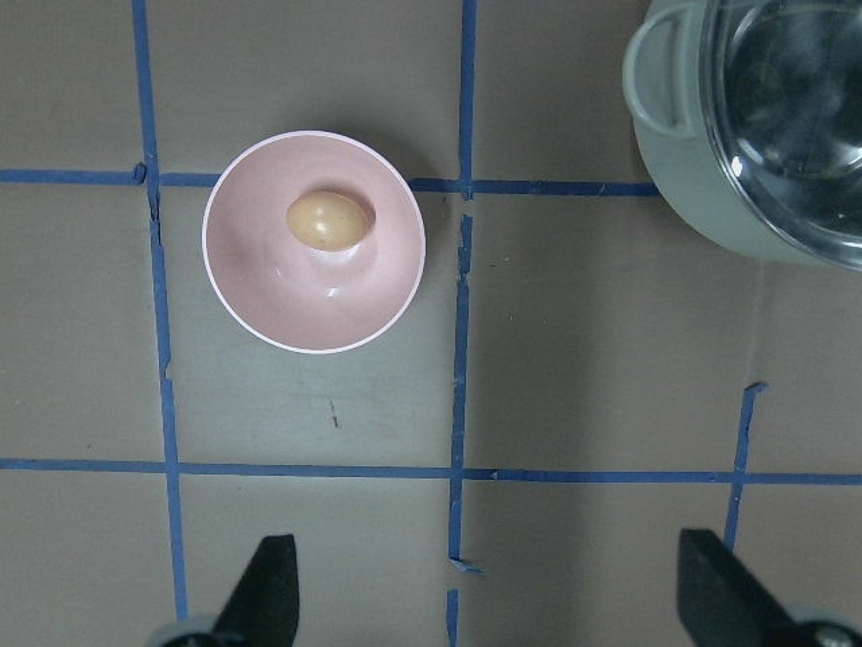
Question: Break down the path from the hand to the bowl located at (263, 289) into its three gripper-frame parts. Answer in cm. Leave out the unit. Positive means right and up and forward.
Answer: -14.1, +5.2, +31.4

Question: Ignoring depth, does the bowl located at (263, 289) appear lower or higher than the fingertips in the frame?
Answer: higher

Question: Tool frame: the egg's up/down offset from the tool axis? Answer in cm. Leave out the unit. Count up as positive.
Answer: +10.2

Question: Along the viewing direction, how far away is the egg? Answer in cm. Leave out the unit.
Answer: 44.8

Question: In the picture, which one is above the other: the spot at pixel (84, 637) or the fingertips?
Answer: the fingertips

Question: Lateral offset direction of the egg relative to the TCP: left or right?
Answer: left

